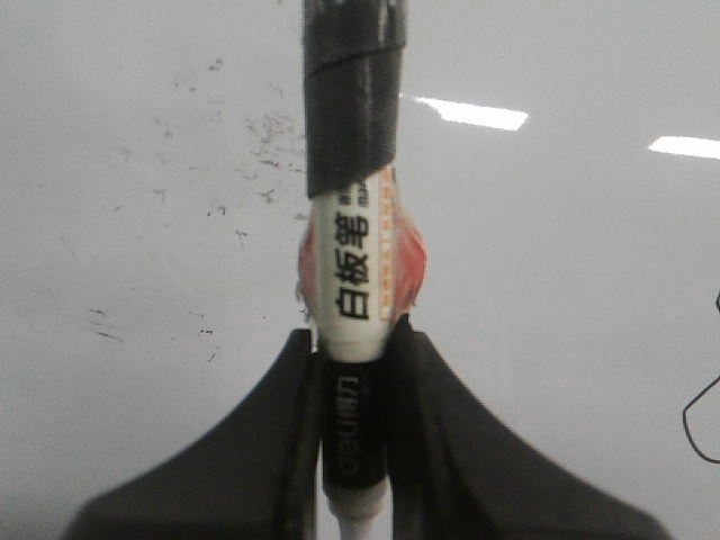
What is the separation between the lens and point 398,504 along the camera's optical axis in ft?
0.33

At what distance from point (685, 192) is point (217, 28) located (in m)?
0.25

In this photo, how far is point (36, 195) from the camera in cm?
26.0

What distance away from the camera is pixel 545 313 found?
302 mm

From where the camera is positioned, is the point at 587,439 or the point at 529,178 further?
the point at 587,439

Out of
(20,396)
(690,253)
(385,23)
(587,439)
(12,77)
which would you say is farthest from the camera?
(587,439)

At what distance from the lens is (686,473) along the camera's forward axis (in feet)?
1.10

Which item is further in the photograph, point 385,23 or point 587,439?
point 587,439

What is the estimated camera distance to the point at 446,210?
0.28 meters

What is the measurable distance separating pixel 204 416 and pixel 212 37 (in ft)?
0.63

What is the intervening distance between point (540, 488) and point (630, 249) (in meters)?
0.27

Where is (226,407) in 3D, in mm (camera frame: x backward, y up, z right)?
(-294, -86, -71)

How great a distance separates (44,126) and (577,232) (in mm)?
266

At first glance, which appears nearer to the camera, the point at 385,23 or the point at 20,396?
the point at 385,23

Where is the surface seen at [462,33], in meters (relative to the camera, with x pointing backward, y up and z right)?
(-0.265, 0.101, 0.049)

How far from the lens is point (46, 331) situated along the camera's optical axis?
0.901 ft

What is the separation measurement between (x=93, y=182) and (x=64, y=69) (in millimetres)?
51

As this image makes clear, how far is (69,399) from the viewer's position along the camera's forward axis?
28.4 centimetres

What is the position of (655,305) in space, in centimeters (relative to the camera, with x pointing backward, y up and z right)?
(-30.8, -3.3, 16.3)

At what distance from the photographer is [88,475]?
0.972 feet

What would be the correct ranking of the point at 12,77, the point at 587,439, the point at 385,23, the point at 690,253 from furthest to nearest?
1. the point at 587,439
2. the point at 690,253
3. the point at 12,77
4. the point at 385,23

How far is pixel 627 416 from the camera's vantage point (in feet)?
1.06

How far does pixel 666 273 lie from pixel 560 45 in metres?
0.14
